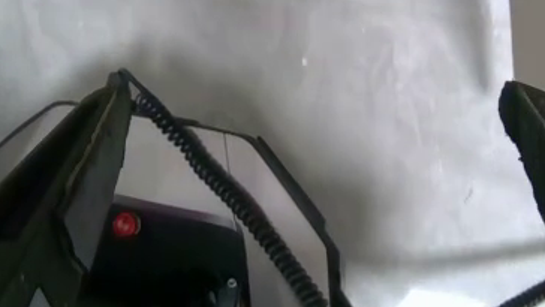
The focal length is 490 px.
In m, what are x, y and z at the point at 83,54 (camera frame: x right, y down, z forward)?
(-0.324, -0.170, 0.831)

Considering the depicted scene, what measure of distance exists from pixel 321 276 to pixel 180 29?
0.489 meters

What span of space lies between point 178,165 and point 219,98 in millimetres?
289

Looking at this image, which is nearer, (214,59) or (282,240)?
(282,240)

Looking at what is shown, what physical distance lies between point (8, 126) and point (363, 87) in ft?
1.985

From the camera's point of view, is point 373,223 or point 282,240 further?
point 373,223

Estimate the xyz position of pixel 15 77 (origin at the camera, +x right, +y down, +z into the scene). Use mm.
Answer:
(-447, -134, 849)

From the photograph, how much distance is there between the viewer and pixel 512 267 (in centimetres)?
73.4

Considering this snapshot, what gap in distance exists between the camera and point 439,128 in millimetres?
750

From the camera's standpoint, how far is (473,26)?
29.45 inches

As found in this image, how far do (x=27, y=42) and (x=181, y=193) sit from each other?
0.516m

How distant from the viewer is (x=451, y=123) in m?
0.748

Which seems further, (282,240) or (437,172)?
(437,172)

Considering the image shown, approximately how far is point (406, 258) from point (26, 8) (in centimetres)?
76.6

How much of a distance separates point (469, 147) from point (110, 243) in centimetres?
52.6

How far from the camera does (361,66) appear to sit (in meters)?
0.769

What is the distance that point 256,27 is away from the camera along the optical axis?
0.793 meters

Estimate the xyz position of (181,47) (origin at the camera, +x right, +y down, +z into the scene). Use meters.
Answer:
(-0.152, -0.178, 0.809)

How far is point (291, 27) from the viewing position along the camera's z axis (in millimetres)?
786

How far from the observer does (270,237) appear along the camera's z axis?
0.514 m

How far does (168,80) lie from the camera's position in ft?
2.658
